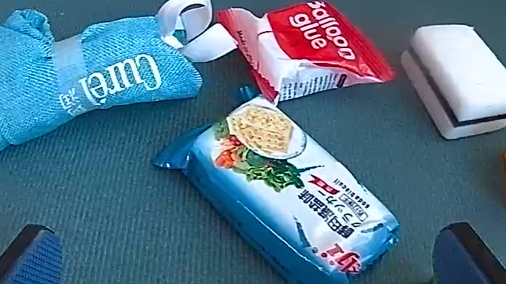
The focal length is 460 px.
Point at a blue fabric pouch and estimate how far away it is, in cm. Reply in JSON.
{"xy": [38, 80], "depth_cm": 16.8}
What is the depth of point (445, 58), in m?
0.218
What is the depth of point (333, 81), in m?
0.223
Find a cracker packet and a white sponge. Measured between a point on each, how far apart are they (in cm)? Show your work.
Cracker packet: pixel (269, 177), depth ≈ 16.6 cm
White sponge: pixel (467, 91), depth ≈ 20.4 cm
Gap in the image plane ≈ 10.3 cm
Depth gap = 20.4 - 16.6 = 3.8 cm
Straight-line distance = √(gap in the image plane² + depth gap²) = √(10.3² + 3.8²) = 11.0 cm
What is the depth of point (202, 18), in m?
0.195
